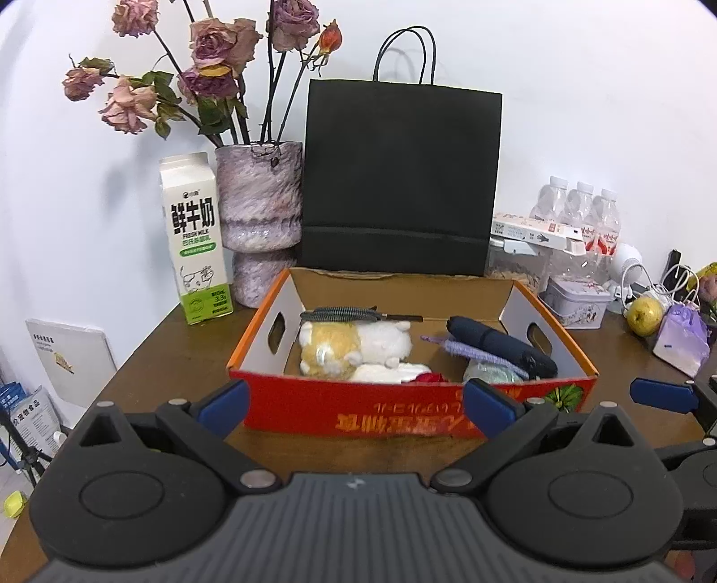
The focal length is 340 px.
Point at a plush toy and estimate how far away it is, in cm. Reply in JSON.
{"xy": [330, 345], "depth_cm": 28.7}
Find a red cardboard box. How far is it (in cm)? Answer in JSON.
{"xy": [290, 402], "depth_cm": 25.2}
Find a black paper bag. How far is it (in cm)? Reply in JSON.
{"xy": [402, 163], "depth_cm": 39.2}
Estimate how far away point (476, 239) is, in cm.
42.1
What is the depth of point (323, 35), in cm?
23.9
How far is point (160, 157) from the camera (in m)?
0.490
